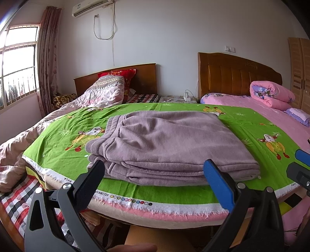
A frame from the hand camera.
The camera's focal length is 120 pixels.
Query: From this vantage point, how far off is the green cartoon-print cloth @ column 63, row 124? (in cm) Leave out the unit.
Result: 42.9
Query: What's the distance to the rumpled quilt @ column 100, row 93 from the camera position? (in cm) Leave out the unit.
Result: 131.2
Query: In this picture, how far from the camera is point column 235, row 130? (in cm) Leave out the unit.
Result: 33.8
